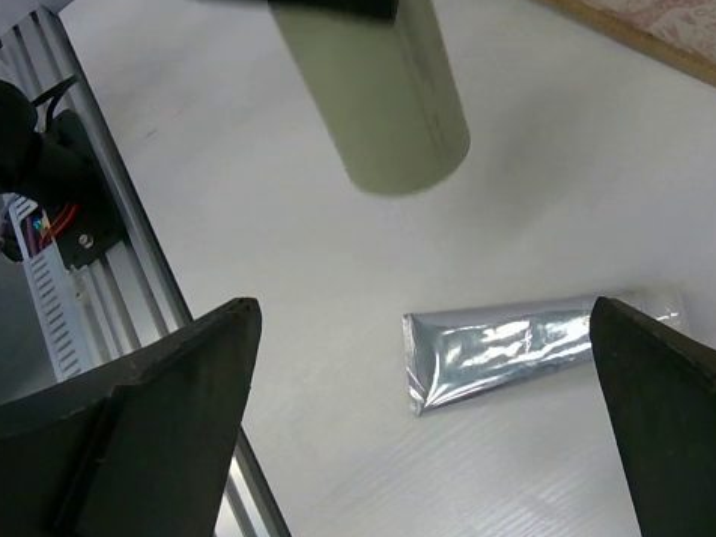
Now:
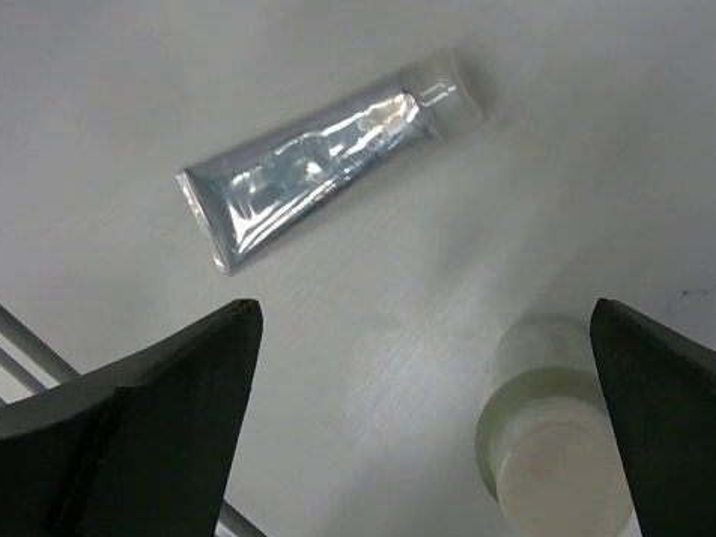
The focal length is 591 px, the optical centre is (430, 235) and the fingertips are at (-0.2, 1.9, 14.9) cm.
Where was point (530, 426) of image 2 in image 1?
out of view
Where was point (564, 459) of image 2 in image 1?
out of view
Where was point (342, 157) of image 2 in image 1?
[557, 343]
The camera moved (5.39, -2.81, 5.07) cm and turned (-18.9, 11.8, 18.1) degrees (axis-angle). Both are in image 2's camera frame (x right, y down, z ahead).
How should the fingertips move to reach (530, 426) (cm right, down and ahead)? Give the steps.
Match in image 1: out of view, so can't triangulate
Depth: about 20.8 cm
Right of the camera = (x - centre x) * depth / focal length = (530 - 430) * 20.8 / 591 = 3.5 cm
Down from the camera = (y - centre y) * depth / focal length = (426 - 235) * 20.8 / 591 = 6.7 cm
Offset = (right, down, depth) - fingertips = (3.5, 6.7, 20.8) - (-0.2, 1.9, 14.9) = (3.7, 4.8, 5.9) cm
Would the fingertips close on that exact spot? no
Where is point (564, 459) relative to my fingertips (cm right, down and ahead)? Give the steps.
Match in image 1: out of view, so can't triangulate
Depth: about 20.3 cm
Right of the camera = (x - centre x) * depth / focal length = (564 - 430) * 20.3 / 591 = 4.6 cm
Down from the camera = (y - centre y) * depth / focal length = (459 - 235) * 20.3 / 591 = 7.7 cm
Offset = (right, down, depth) - fingertips = (4.6, 7.7, 20.3) - (-0.2, 1.9, 14.9) = (4.8, 5.8, 5.4) cm
Would the fingertips close on that exact spot? no
